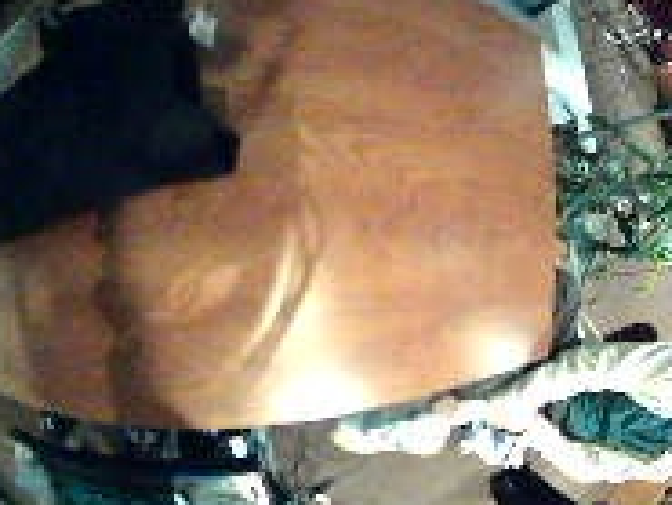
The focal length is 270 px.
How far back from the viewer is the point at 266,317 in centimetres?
26.8

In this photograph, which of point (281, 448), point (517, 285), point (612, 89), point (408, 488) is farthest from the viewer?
point (612, 89)

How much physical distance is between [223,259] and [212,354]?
0.09 meters

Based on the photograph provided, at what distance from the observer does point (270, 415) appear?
26.6cm

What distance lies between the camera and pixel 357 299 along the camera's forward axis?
284mm

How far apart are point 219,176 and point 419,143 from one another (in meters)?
0.21

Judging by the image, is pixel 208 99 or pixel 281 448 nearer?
pixel 208 99

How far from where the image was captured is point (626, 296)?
175.0cm

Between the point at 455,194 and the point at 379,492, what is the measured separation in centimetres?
147.6

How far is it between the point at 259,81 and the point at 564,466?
1.07 metres

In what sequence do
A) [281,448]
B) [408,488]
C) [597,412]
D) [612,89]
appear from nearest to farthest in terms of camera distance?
[597,412] → [281,448] → [408,488] → [612,89]

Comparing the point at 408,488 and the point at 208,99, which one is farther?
the point at 408,488

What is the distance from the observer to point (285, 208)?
10.64 inches

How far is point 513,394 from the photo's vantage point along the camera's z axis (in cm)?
46.8

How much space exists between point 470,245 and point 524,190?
5.33 inches

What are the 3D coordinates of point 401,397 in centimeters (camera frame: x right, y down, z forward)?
(7.0, 17.4, 29.4)

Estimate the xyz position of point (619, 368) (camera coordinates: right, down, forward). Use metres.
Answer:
(0.603, 0.268, 0.351)

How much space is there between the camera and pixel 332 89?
275mm

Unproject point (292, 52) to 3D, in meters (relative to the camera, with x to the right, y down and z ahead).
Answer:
(-0.061, -0.215, 0.266)

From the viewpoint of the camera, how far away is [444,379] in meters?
0.30

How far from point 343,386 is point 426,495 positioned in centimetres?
151.5

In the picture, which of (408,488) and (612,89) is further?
(612,89)

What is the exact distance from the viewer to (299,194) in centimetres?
27.3
